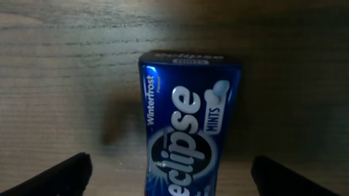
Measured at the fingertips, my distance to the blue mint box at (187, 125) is 3.5 cm.
